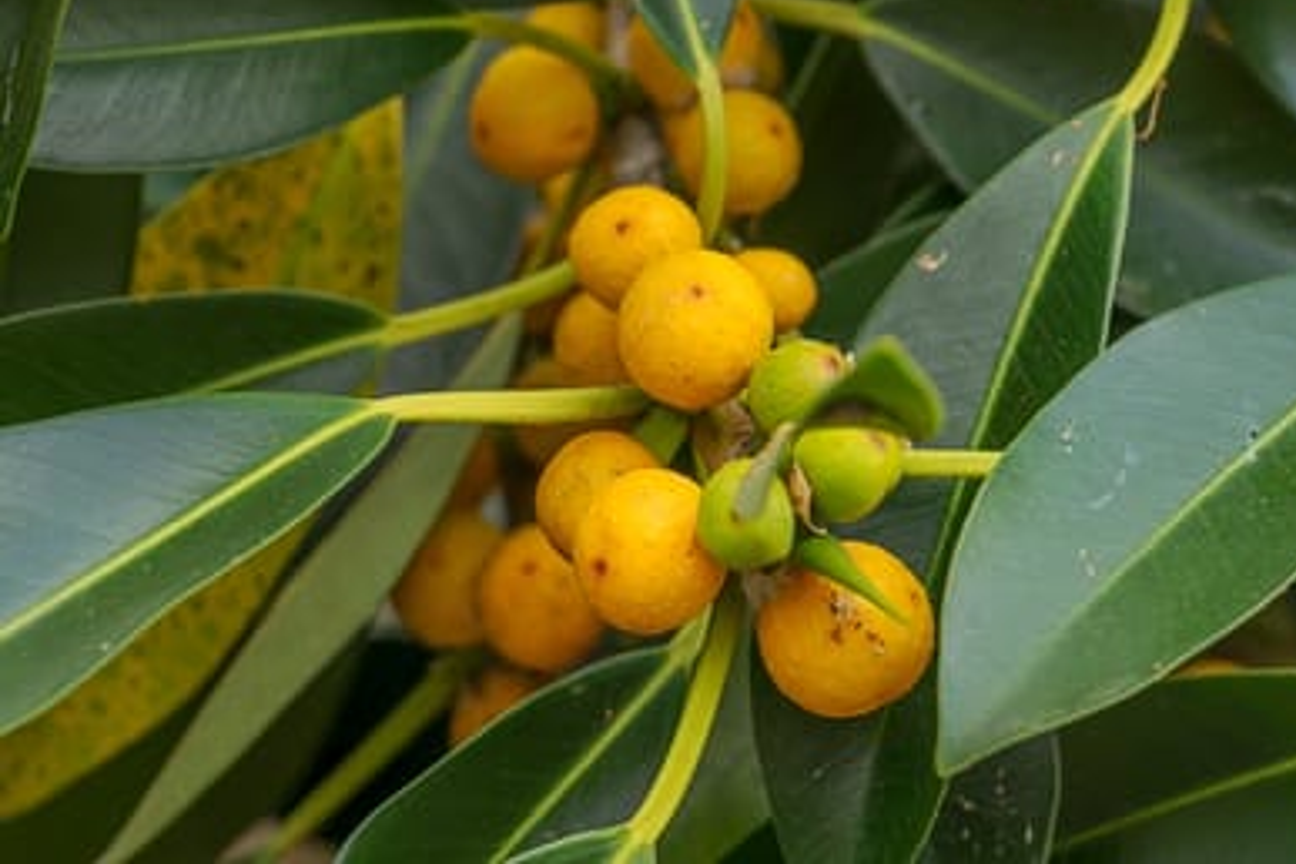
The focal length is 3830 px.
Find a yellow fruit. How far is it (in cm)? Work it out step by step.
Pixel: (845, 637)
Edge pixels: (765, 661), (929, 611)
Span in pixels = √((929 - 765)² + (661 - 611)²) = 171 px
Real span ≈ 1.6 cm
Distance from the camera = focal length · real span / span in pixels = 3830 · 1.6 / 171 = 35.8 cm
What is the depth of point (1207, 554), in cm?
34.3
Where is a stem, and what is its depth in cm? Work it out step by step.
Pixel: (514, 406)
Edge pixels: (380, 406), (648, 403)
Span in pixels = √((648 - 380)² + (406 - 403)²) = 268 px
Real span ≈ 2.6 cm
Distance from the camera = focal length · real span / span in pixels = 3830 · 2.6 / 268 = 37.2 cm
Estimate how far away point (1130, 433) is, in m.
0.352
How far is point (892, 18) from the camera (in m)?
0.449
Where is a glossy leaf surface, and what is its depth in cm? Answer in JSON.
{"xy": [1193, 487], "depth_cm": 34.9}
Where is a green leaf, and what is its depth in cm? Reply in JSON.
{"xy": [1187, 169], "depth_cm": 43.5}
